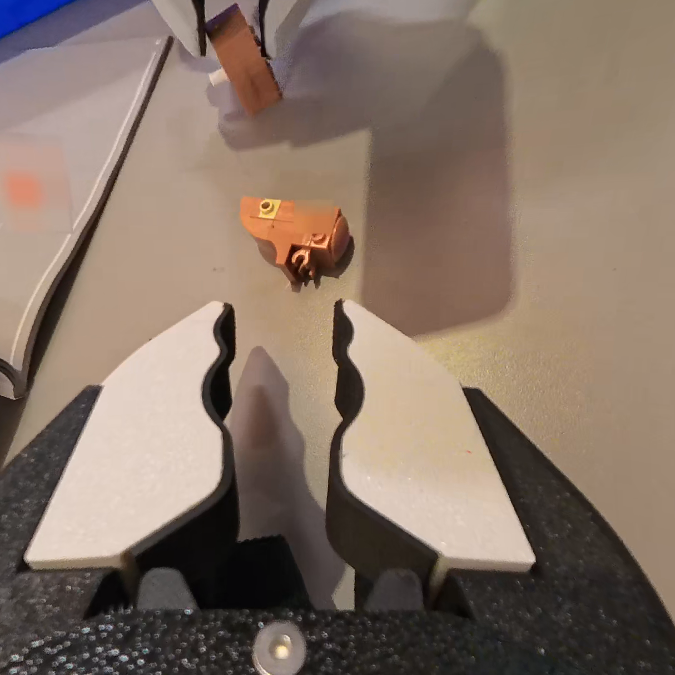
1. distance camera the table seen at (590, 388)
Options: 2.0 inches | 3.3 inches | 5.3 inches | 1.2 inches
5.3 inches
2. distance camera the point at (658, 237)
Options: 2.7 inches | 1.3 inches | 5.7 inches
5.7 inches
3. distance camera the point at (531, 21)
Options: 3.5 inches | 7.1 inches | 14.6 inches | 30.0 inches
7.1 inches
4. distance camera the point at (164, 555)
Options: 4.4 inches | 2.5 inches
2.5 inches
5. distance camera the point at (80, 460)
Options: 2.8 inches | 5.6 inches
2.8 inches
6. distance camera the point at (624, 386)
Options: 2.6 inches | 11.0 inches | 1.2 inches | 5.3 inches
5.3 inches
